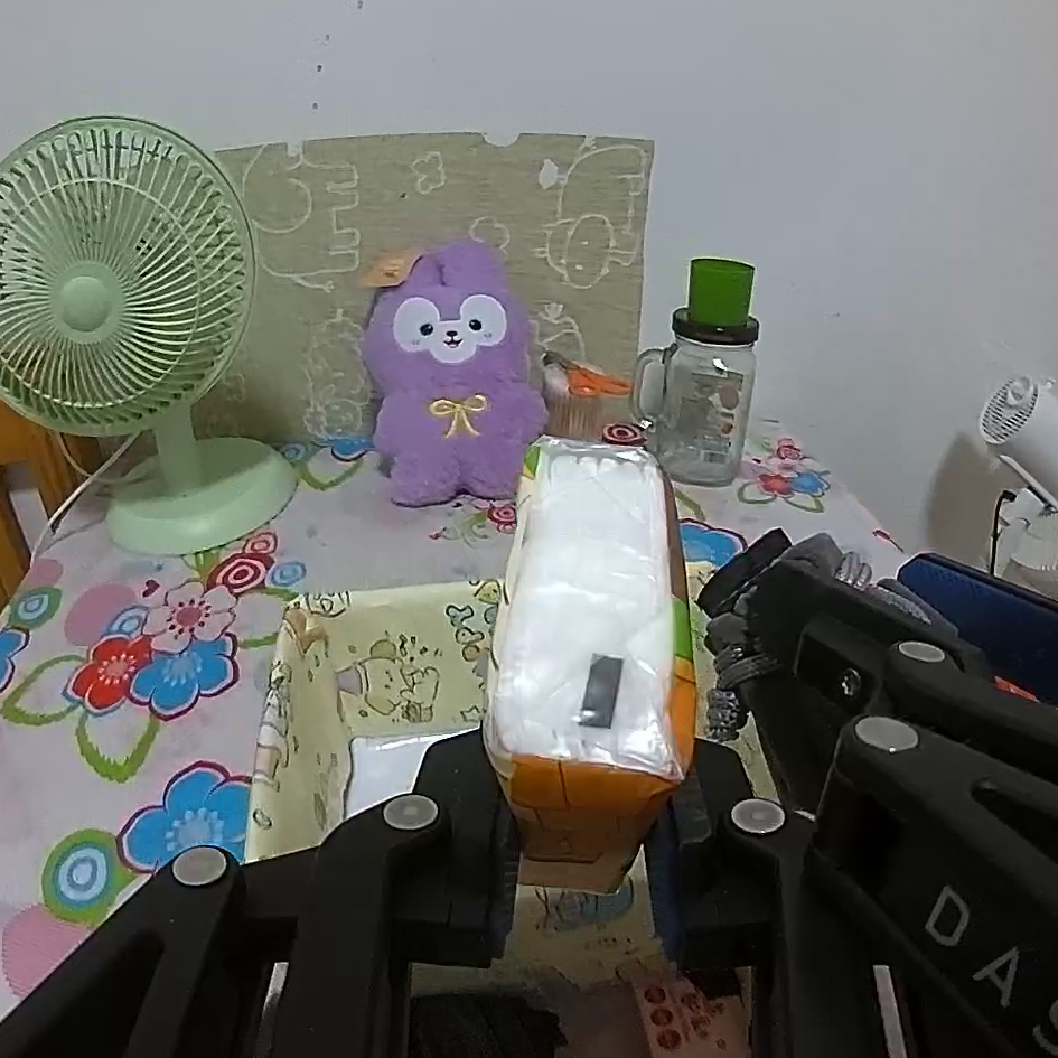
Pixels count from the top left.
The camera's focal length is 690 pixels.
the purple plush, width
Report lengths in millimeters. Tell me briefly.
Approximately 123 millimeters.
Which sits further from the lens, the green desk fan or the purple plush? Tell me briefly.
the purple plush
